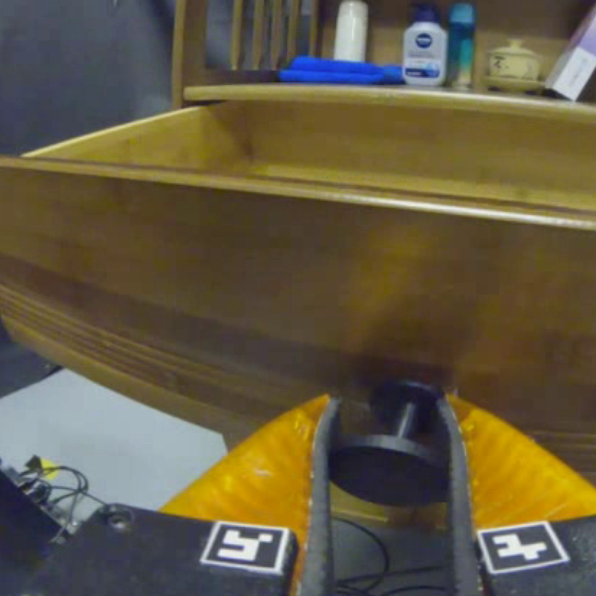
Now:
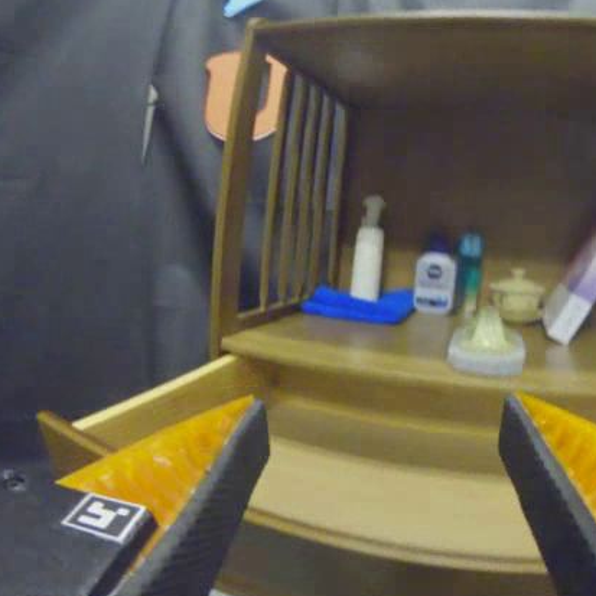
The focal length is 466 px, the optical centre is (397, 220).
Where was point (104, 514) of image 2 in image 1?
on the gripper
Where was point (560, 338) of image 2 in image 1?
[566, 93]
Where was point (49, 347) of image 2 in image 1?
hidden
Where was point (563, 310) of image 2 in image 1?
[566, 68]
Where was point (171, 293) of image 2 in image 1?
hidden
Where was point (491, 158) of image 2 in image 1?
out of view
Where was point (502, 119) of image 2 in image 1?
out of view
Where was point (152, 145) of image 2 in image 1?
out of view
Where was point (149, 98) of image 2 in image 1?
out of view
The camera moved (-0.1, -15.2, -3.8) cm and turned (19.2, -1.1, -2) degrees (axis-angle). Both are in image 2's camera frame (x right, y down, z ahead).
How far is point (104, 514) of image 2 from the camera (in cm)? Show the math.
In image 1: it moves with the camera, so can't triangulate
Depth ~ 5.8 cm
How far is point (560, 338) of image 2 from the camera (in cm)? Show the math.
In image 1: (566, 93)
Lens distortion: too large to triangulate
Depth ~ 53.1 cm
